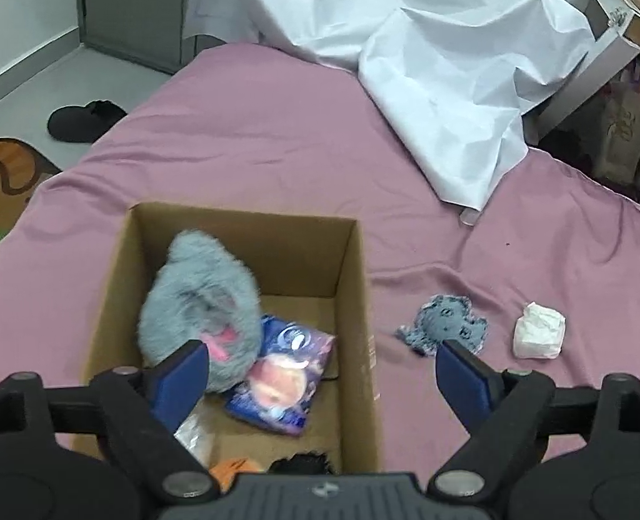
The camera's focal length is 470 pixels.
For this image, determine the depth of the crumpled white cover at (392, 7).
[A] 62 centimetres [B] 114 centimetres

[A]

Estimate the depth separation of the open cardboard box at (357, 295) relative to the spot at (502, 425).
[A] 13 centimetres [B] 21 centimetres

[B]

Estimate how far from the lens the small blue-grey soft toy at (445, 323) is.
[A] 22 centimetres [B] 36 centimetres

[B]

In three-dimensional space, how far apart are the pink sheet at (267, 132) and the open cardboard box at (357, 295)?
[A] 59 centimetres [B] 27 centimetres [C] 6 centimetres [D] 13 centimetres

[B]

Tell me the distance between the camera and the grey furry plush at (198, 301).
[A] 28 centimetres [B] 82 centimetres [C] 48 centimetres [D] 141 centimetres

[A]

